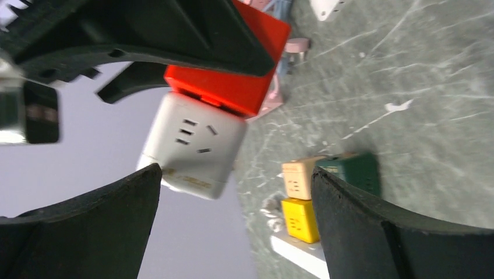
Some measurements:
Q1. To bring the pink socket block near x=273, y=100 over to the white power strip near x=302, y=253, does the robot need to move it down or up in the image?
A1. Down

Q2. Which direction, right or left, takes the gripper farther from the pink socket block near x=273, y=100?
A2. Left

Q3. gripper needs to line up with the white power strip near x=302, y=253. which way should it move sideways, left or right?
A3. Right

